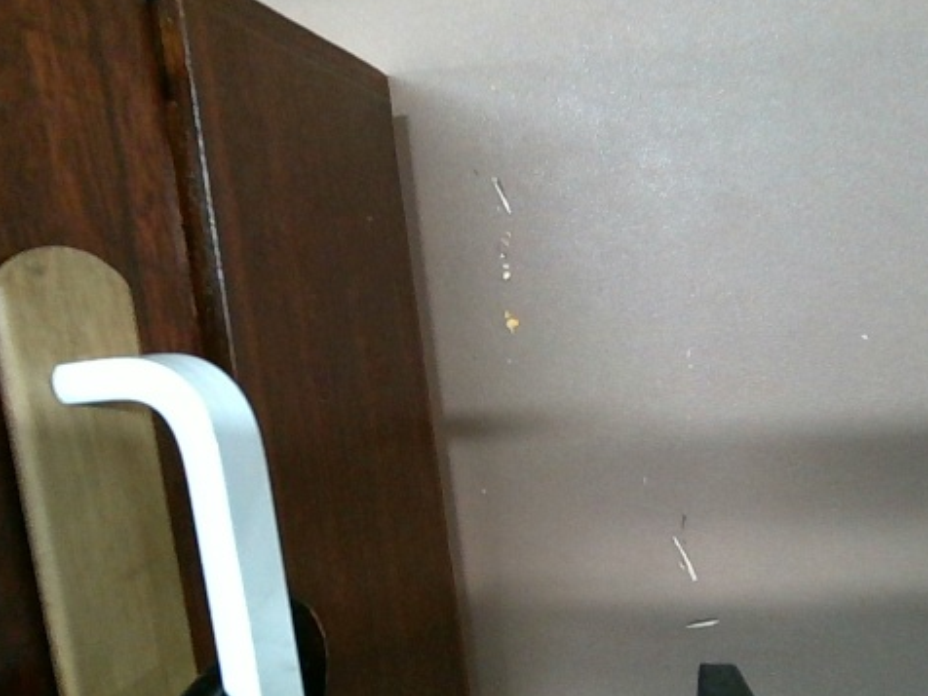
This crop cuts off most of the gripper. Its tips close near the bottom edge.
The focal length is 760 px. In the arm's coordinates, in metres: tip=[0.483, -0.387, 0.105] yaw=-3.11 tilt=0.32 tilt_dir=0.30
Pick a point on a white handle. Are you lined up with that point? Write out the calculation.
White handle: pixel (209, 416)
Spot straight below the gripper: (591, 516)
Gap right in the picture ~ -0.030 m
Gap up in the picture ~ 0.066 m
Picture right, in the arm's axes = (cos(yaw), sin(yaw)) = (cos(-3.11), sin(-3.11)) = (-1.000, -0.032)
Picture up, in the arm's axes = (-sin(yaw), cos(yaw)) = (0.032, -1.000)
Move = gap right * picture right + gap up * picture up = -0.030 * (-1.000, -0.032) + 0.066 * (0.032, -1.000) = (0.032, -0.065) m
New position = tip + move = (0.483, -0.387) + (0.032, -0.065) = (0.515, -0.452) m
Distance to move = sqrt(0.032**2 + (-0.065)**2) = 0.072 m
Lined up (within 0.02 m)? 0.072 >= 0.02, so no
